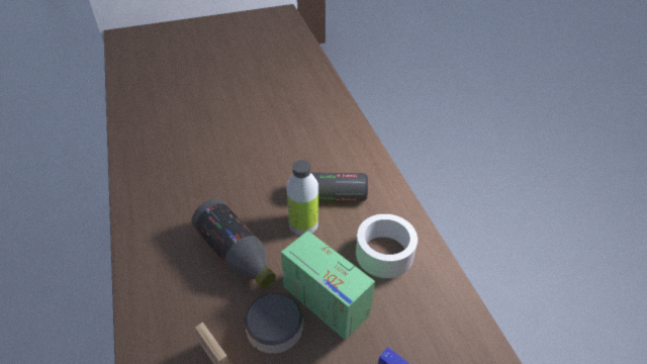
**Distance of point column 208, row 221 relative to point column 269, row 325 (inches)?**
Around 8 inches

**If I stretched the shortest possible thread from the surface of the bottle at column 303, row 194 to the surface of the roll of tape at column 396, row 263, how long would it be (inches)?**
Around 3 inches

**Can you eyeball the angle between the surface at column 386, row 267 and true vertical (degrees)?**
Around 0°

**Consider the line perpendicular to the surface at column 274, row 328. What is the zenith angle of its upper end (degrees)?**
Around 0°

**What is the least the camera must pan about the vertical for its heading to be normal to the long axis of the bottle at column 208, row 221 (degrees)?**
Around 50°

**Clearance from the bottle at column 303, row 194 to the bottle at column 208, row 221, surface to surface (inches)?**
Around 3 inches

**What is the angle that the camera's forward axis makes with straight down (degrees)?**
Around 45°

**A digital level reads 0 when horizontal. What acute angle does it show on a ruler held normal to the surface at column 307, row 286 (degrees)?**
Around 0°

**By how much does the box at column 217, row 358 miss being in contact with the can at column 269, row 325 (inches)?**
Around 2 inches

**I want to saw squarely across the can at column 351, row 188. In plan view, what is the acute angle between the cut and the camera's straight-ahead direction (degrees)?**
Around 1°

